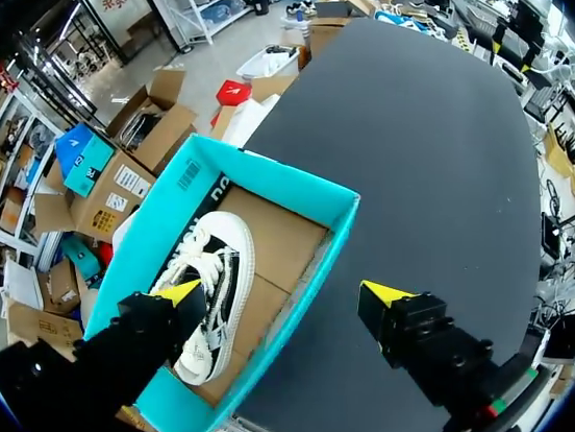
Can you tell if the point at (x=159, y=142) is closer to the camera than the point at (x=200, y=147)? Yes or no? No.
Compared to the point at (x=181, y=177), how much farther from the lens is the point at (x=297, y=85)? Around 185 millimeters.
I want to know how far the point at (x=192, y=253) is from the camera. Around 287 millimeters.
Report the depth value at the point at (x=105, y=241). Around 936 millimeters.
